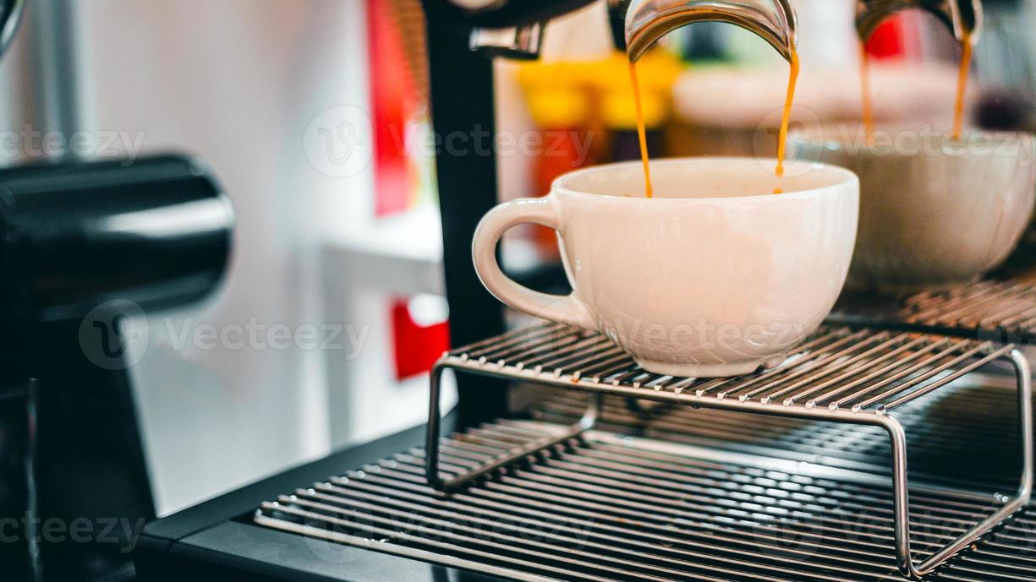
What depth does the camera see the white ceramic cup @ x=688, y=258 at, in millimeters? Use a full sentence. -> The camera sees the white ceramic cup @ x=688, y=258 at a depth of 618 millimeters.
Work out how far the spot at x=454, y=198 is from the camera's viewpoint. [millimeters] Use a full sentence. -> From the viewpoint of this photo, the spot at x=454, y=198 is 779 millimeters away.
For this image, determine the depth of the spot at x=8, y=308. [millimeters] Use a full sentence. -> From the viewpoint of this photo, the spot at x=8, y=308 is 712 millimeters away.
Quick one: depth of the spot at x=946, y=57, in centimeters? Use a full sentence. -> In camera coordinates, the spot at x=946, y=57 has a depth of 72.9 centimeters.
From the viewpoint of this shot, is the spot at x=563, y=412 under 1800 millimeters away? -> yes
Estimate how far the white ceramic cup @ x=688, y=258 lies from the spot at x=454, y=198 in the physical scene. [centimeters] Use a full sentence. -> Going straight from the spot at x=454, y=198 to the white ceramic cup @ x=688, y=258 covers 18.7 centimeters.
